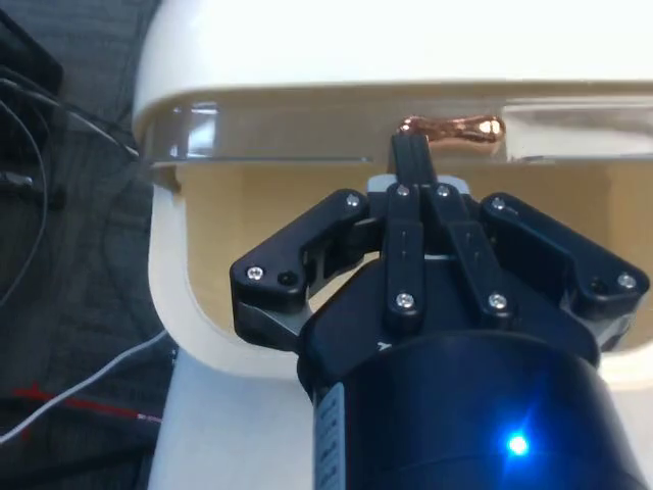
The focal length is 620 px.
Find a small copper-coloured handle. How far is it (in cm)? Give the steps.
Pixel: (476, 133)
Edge pixels: (451, 118), (451, 149)
Apparent size = 149 - 118 = 31 px
True size ≈ 1.3 cm
Distance from the camera = focal length · true size / apparent size = 620 · 1.3 / 31 = 26.0 cm
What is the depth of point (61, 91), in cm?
144.7
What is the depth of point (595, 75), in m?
0.253
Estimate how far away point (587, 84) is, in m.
0.255
